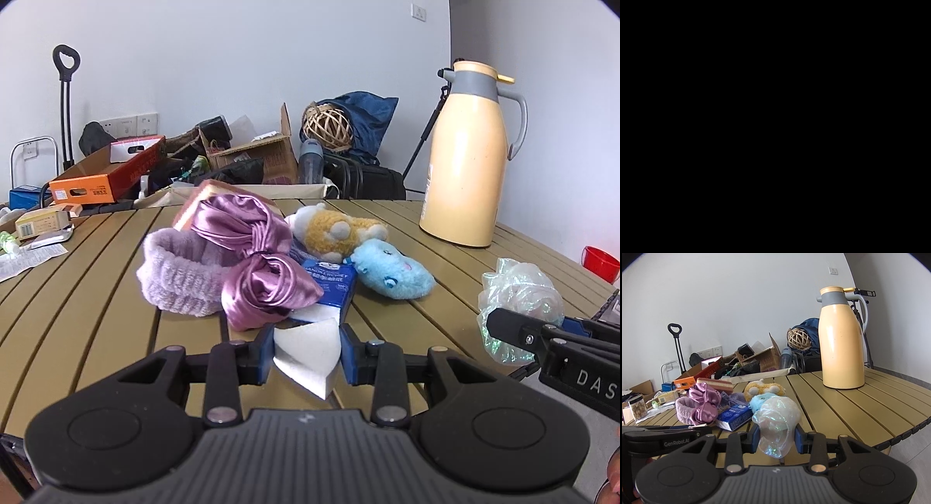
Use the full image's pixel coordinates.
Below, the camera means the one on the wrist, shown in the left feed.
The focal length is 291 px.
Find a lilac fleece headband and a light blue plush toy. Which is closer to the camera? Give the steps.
Lilac fleece headband: at (176, 279), depth ≈ 20.1 cm
Light blue plush toy: at (391, 274), depth ≈ 25.7 cm
Depths: 20.1 < 25.7
Closer: lilac fleece headband
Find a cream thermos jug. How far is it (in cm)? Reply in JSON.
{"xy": [467, 155], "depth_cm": 38.2}
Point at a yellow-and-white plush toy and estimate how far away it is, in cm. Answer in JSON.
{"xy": [338, 233], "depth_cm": 31.3}
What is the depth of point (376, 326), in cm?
24.1
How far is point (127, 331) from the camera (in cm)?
20.6
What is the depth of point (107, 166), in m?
0.765
